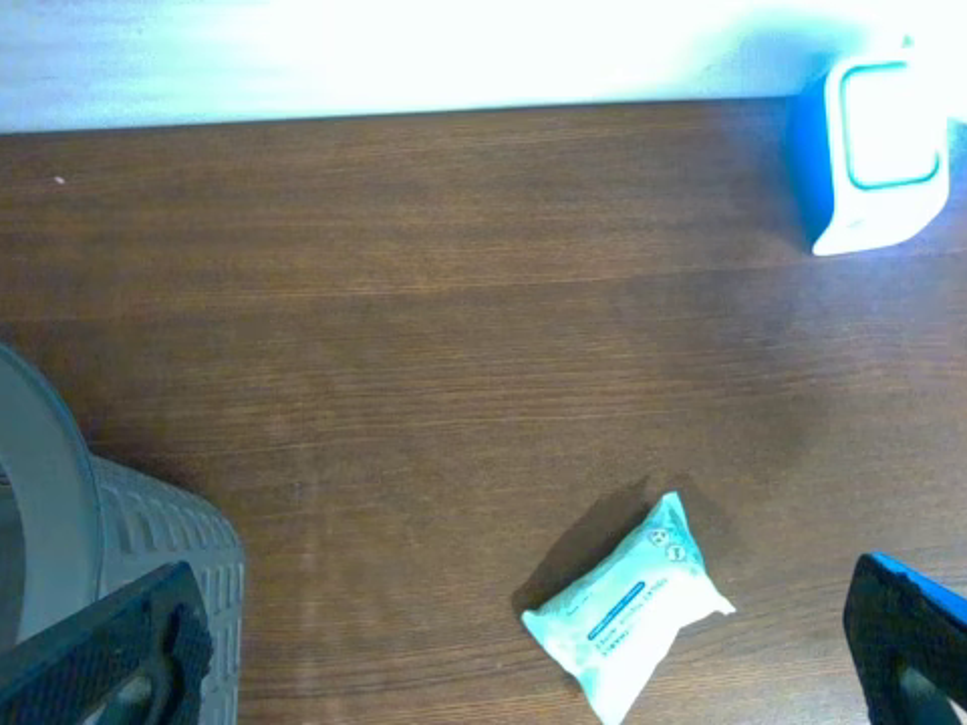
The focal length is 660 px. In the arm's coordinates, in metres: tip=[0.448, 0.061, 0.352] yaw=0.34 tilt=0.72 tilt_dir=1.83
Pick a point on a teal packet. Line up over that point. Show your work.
Teal packet: pixel (605, 627)
Going straight down, the gripper lands at: (489, 551)
Offset right in the image ≈ 0.074 m
Offset up in the image ≈ -0.045 m
Image right, in the arm's axes = (cos(yaw), sin(yaw)) = (cos(0.34), sin(0.34)) = (0.943, 0.333)
Image up, in the arm's axes = (-sin(yaw), cos(yaw)) = (-0.333, 0.943)
Move = offset right · image right + offset up · image up = 0.074 · (0.943, 0.333) + (-0.045) · (-0.333, 0.943) = (0.085, -0.018) m
New position = tip + move = (0.448, 0.061) + (0.085, -0.018) = (0.533, 0.043) m
Distance to move = √(0.085² + (-0.018)²) = 0.087 m
Lined up before moving (within 0.02 m)? 0.087 ≥ 0.02, so no
